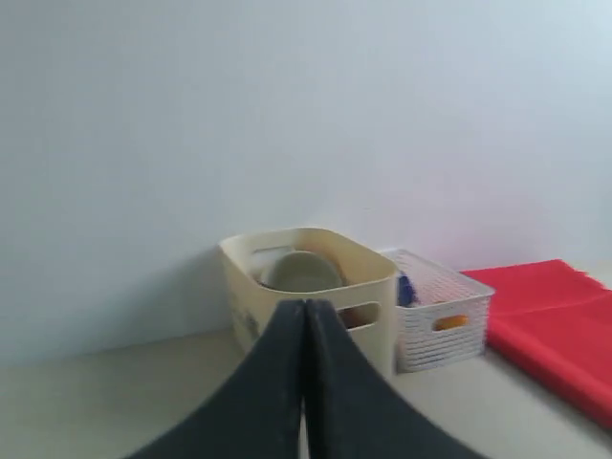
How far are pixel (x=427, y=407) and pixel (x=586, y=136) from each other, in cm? 63.1
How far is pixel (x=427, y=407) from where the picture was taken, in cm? 51.4
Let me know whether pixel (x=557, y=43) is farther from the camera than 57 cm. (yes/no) Yes.
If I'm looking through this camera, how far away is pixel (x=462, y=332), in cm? 59.6
